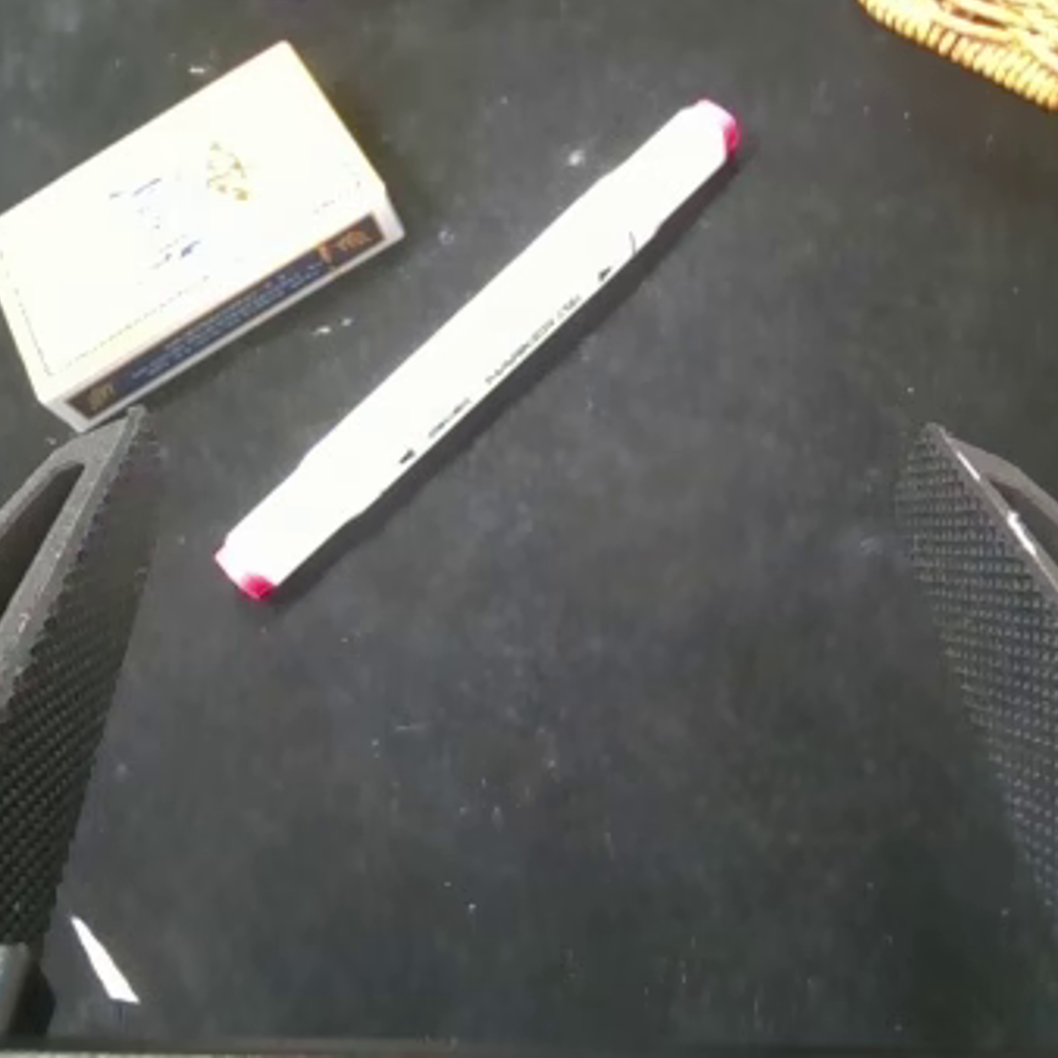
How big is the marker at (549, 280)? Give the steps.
Physical size ~ 15.0 cm
Edges: (232, 580), (726, 114)
Apparent size = sqrt((726 - 232)**2 + (580 - 114)**2) = 679 px
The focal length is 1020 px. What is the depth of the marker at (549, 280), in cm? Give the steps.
Distance = focal length * physical size / apparent size = 1020 * 15.0 / 679 = 22.5 cm
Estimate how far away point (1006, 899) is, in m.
0.17
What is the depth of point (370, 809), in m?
0.20
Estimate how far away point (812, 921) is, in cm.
17.6
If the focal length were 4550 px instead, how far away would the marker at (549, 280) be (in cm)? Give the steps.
Distance = focal length * physical size / apparent size = 4550 * 15.0 / 679 = 100.5 cm
